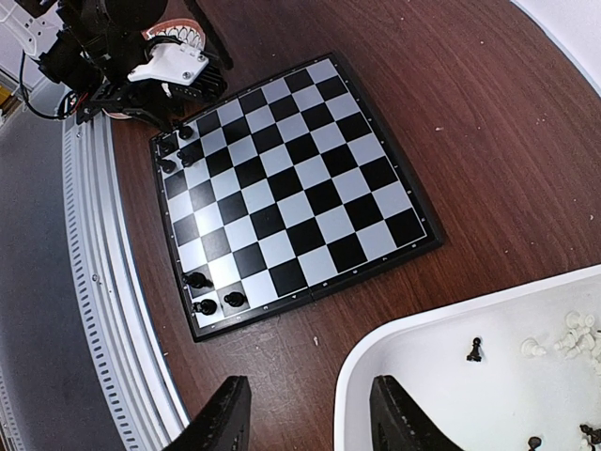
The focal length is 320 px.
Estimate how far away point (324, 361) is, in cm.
30.3
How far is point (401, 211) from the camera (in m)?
0.31
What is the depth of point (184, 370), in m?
0.33
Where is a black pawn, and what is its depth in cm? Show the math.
Position in the image: (197, 281)
Endpoints: (182, 280), (208, 280)
Apparent size = 208 - 182 = 26 px
Real size ≈ 2.8 cm
Depth = focal length * real size / apparent size = 320 * 2.8 / 26 = 34.5 cm
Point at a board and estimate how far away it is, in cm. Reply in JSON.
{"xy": [299, 201], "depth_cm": 33.2}
